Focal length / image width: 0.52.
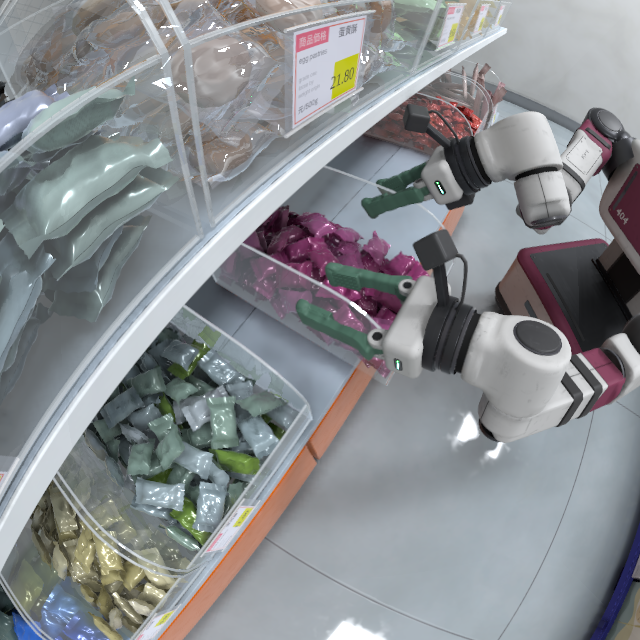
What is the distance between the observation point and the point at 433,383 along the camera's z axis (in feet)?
2.677

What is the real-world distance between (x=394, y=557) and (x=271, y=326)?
597 mm

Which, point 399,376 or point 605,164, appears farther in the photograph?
point 399,376

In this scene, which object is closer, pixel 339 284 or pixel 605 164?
pixel 339 284

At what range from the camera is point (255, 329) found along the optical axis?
0.501 metres

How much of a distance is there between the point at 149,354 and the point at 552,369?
1.557 ft

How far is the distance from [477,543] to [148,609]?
27.95 inches

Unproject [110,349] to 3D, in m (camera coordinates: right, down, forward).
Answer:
(-0.099, 0.014, 0.134)

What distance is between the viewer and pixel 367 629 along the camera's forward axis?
1.694 ft

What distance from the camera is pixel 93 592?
258 millimetres

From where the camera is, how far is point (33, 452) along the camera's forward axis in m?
0.107

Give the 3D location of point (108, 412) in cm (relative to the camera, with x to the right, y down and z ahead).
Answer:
(-27.8, 12.1, 36.0)

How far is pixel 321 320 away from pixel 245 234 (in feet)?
0.490

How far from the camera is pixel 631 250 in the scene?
441 mm

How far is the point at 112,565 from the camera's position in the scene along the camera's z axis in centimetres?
26.4

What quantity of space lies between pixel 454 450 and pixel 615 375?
21.26 inches

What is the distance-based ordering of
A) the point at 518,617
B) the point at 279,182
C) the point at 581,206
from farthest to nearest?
the point at 581,206 > the point at 518,617 > the point at 279,182

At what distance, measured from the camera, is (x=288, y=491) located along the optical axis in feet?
1.822

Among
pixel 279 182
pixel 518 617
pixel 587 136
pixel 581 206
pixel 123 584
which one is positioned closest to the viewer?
pixel 279 182

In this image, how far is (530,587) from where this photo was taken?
516mm

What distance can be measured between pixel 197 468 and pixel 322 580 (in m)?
0.509

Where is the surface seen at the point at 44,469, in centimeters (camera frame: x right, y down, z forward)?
(-13.5, 7.3, 11.0)

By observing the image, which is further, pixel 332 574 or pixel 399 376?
pixel 399 376
